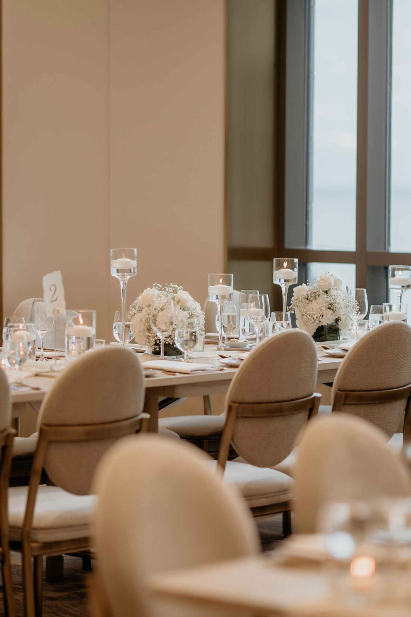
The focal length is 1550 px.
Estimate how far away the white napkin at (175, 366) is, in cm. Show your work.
Edge pixels: (142, 363), (217, 369)
True size ≈ 26.5 cm
Apparent size = √((217 - 142)² + (369 - 363)²) = 75 px
Distance = focal length × true size / apparent size = 1550 × 26.5 / 75 = 547.7 cm
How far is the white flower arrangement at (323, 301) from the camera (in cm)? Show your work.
Edge pixels: (313, 280), (313, 335)
True size ≈ 24.9 cm
Apparent size = 335 - 280 = 55 px
Distance = focal length × true size / apparent size = 1550 × 24.9 / 55 = 701.7 cm
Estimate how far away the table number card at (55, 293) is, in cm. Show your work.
Edge pixels: (51, 272), (56, 316)
True size ≈ 14.9 cm
Apparent size = √((56 - 51)² + (316 - 272)²) = 44 px
Distance = focal length × true size / apparent size = 1550 × 14.9 / 44 = 524.9 cm
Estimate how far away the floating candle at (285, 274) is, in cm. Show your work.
Edge pixels: (273, 274), (297, 274)
True size ≈ 10.8 cm
Apparent size = 297 - 273 = 24 px
Distance = focal length × true size / apparent size = 1550 × 10.8 / 24 = 697.5 cm
